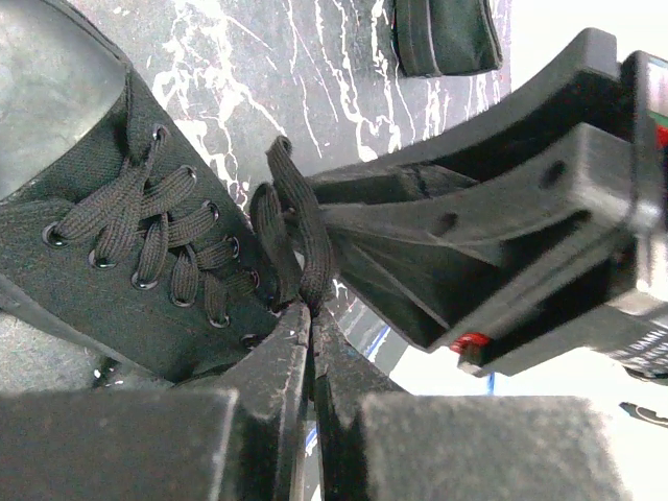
(1) Quick check: fingertips to the shoe at (52, 188), along the approach axis, how far? Report lengths in millimetres. Roughly is fine.
Solution: 20 millimeters
(2) Determine if the shoe at (52, 188) is positioned left of the end effector. Answer yes or no.
Solution: yes
